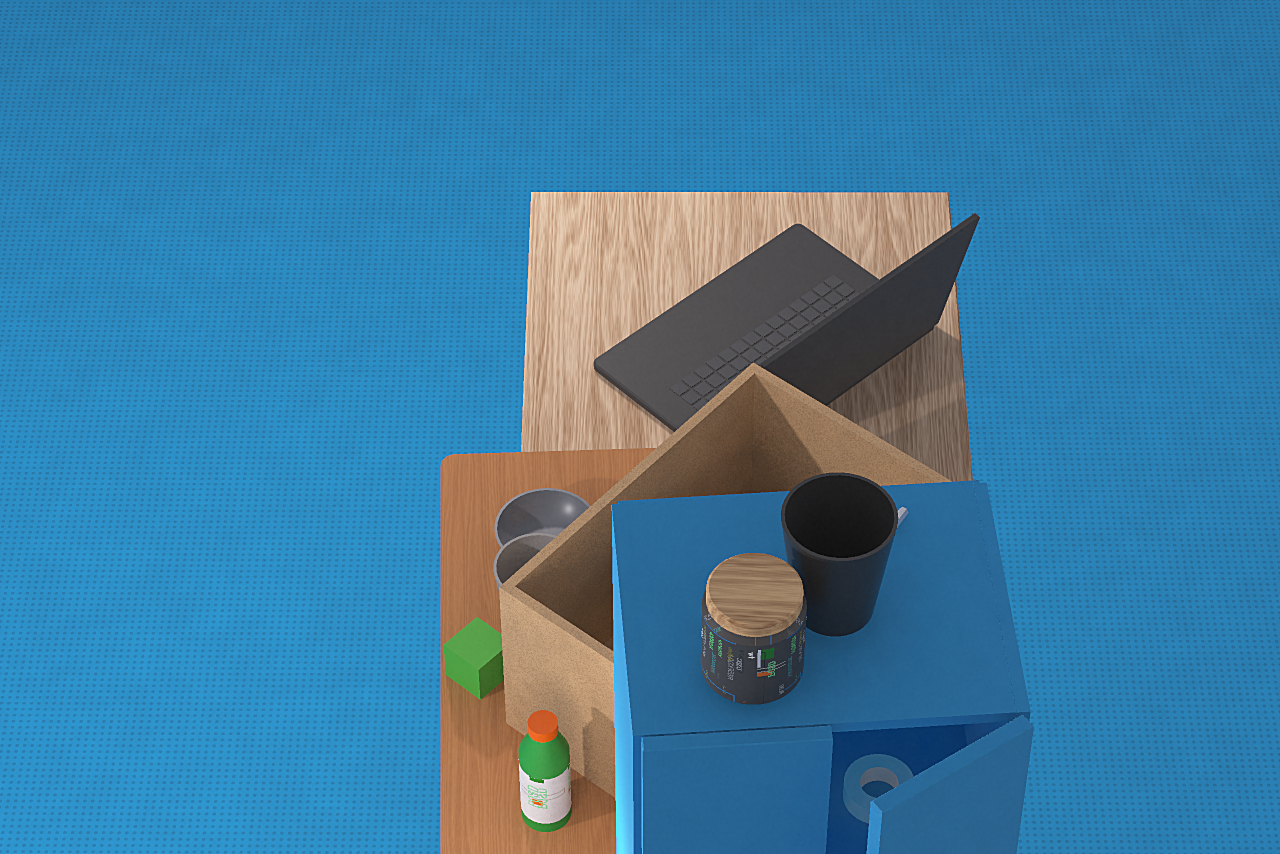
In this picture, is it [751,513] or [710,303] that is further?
[710,303]

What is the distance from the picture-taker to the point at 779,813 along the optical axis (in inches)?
102.71

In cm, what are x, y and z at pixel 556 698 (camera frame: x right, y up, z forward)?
(-8.4, -27.3, 336.2)

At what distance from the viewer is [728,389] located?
3.48 meters

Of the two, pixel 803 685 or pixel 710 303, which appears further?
pixel 710 303

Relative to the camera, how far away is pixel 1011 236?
5.22 meters

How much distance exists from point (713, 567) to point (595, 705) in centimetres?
68.5

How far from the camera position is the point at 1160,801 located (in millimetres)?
4489

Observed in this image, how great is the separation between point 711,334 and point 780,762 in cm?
131.9

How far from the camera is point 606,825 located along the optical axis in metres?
3.38

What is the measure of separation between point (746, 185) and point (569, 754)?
2.12 meters

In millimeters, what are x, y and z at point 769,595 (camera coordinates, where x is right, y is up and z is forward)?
(97, -127, 2513)

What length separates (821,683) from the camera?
2.58 metres

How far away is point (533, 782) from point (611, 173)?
2.14m

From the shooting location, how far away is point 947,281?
3.76 metres

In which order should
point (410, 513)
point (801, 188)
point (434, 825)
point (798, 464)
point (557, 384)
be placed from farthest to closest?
1. point (801, 188)
2. point (410, 513)
3. point (434, 825)
4. point (557, 384)
5. point (798, 464)

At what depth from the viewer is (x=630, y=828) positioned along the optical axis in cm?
269.4
